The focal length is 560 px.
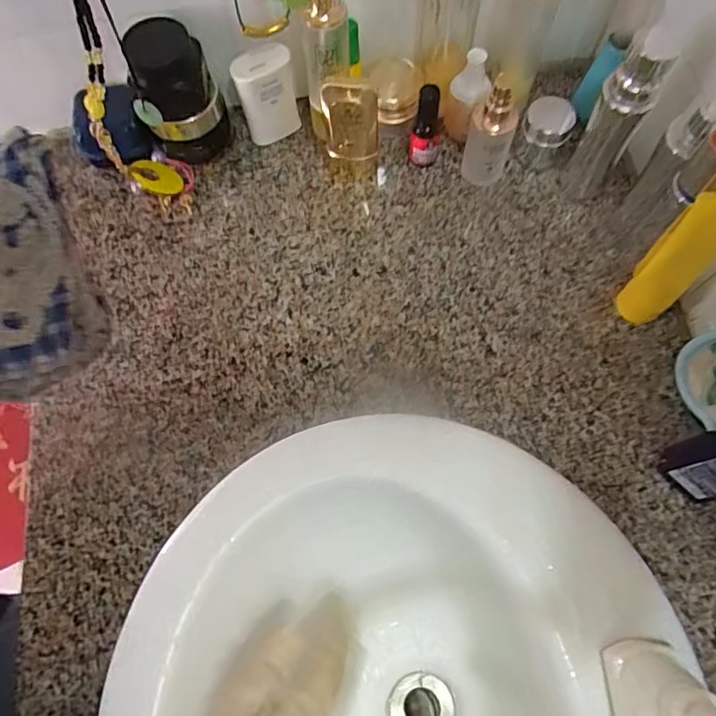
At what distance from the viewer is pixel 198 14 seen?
50.6cm

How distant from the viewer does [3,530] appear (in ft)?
3.984

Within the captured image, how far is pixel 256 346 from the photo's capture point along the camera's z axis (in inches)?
20.42

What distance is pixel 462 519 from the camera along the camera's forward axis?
457mm

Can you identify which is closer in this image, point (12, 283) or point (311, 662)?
point (12, 283)

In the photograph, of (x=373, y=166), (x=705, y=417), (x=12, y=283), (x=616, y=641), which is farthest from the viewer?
(x=373, y=166)

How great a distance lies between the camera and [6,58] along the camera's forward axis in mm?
520

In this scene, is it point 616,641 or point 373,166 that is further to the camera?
point 373,166

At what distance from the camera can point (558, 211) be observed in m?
0.561

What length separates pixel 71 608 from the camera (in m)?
0.445

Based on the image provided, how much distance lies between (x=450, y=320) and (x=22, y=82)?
18.62 inches

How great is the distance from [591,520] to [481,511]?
0.292 ft

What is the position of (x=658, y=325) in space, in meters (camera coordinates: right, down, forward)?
(0.276, -0.029, 0.515)

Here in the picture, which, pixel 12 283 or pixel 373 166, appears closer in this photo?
pixel 12 283

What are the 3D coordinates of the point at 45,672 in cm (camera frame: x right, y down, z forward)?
(-24.0, 24.1, 42.9)

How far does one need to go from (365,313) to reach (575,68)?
0.378 metres

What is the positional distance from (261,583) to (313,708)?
0.117 meters

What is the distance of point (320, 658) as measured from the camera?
1.370 ft

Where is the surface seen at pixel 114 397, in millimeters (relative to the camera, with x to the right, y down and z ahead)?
(-220, 36, 506)

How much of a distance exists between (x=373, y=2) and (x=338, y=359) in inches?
12.82

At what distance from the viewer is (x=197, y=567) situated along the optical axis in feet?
1.467

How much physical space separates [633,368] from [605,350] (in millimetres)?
28

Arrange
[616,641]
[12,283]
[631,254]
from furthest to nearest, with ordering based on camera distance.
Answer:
[631,254] → [616,641] → [12,283]
